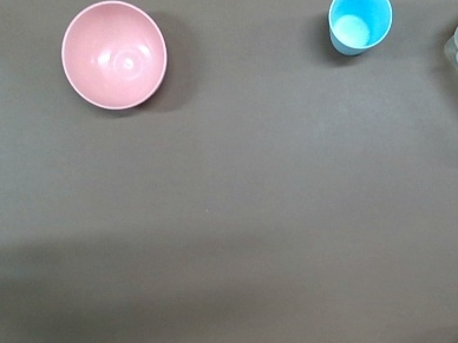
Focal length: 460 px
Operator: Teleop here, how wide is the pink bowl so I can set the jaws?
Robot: 13.2 centimetres, roughly.
